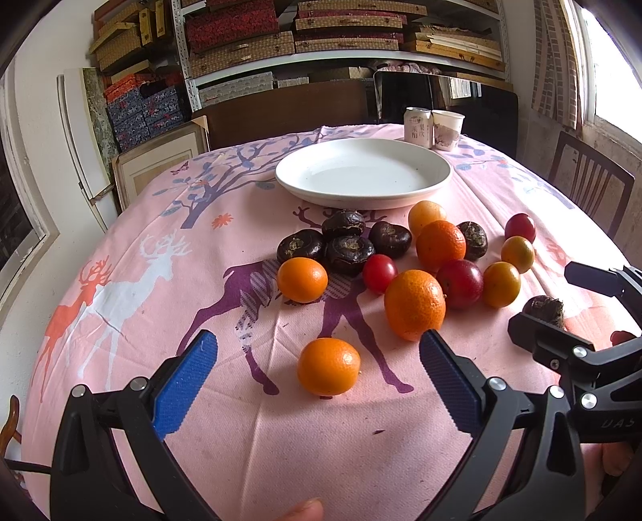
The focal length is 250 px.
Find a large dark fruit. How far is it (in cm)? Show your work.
Pixel: (391, 239)
Opposite edges: (369, 232), (409, 246)
Size in pixels = √((409 − 369)² + (246 − 232)²) = 42 px
Physical size ≈ 3.9 cm
Depth = focal length × physical size ÷ size in pixels = 250 × 3.9 ÷ 42 = 23.2 cm
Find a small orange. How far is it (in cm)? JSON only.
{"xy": [328, 366], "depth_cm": 12.3}
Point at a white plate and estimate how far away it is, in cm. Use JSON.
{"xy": [360, 172], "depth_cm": 36.3}
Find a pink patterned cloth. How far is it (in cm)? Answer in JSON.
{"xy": [259, 445], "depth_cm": 11.5}
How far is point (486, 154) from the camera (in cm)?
40.3
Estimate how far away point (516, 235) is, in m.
0.20
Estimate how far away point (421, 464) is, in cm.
9.4
